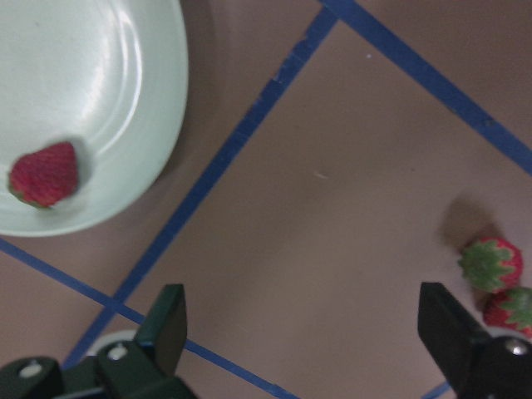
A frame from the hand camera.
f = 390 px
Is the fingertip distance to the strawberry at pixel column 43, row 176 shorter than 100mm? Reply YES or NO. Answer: NO.
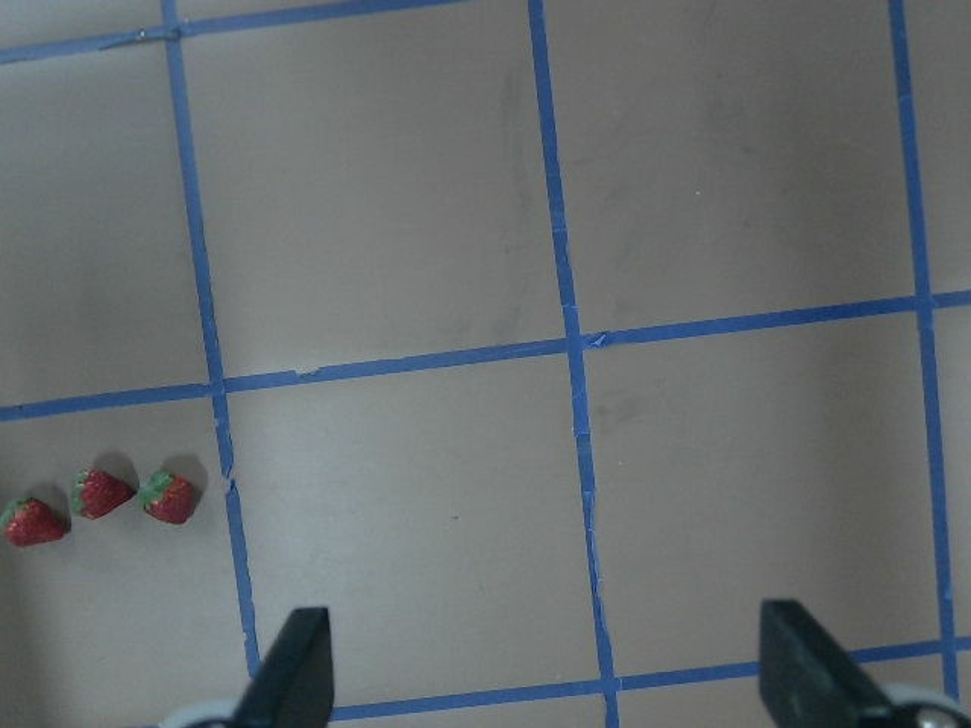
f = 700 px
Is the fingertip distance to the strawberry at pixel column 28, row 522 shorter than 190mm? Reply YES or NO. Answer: NO.
